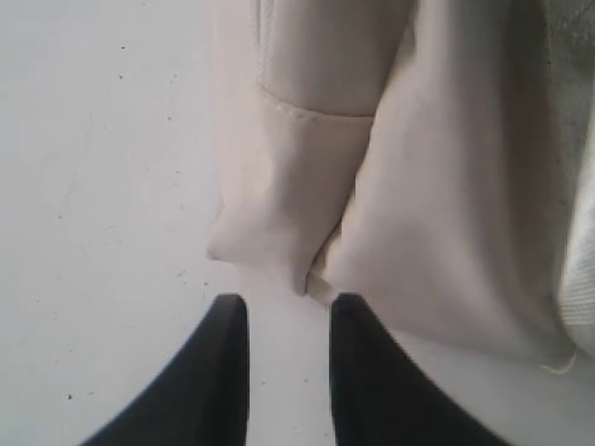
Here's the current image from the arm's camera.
In the real scene, the duffel bag near (294, 151) and the point at (254, 207) are separated by 0.026 m, point to point.
The duffel bag near (294, 151) appears at a camera distance of 0.156 m.
Along the camera's viewing axis, the point at (148, 310) is 0.235 m out.
